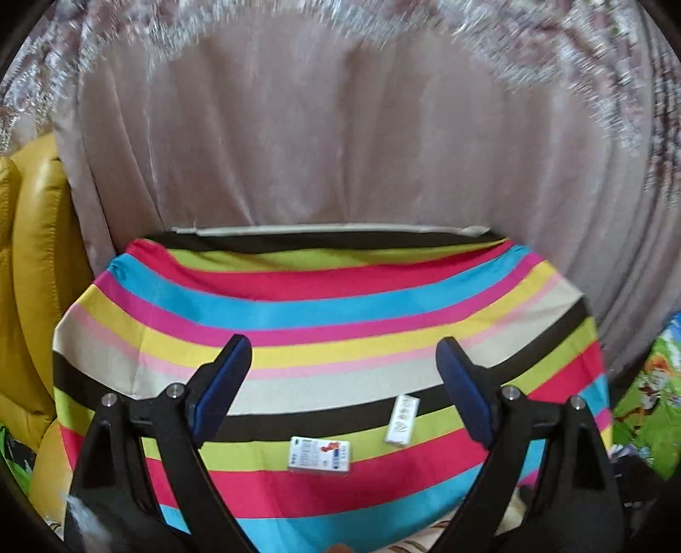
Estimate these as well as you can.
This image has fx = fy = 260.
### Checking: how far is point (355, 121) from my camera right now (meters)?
0.347 meters

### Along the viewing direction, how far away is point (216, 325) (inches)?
16.5 inches

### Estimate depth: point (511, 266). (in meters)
0.507 meters

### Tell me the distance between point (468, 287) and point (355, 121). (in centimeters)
41.2 centimeters

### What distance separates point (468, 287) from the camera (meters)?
0.533 meters

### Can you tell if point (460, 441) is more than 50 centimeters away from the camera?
no

